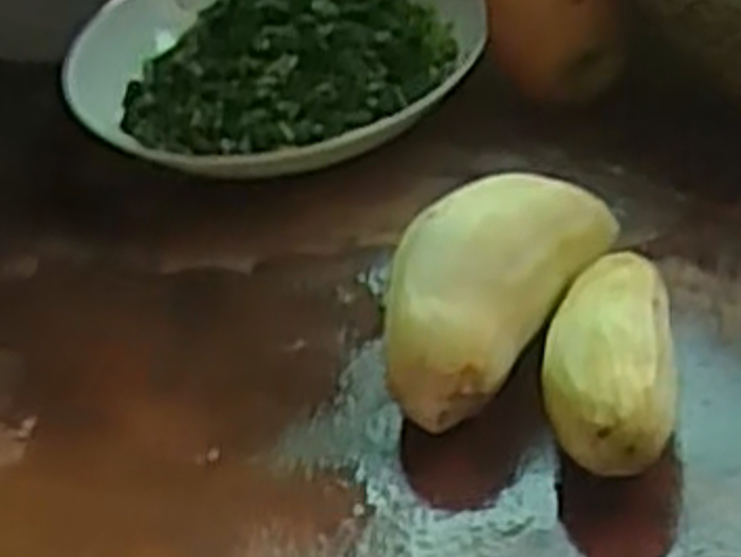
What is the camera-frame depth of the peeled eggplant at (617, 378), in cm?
49.2
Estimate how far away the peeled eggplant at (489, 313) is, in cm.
52.3
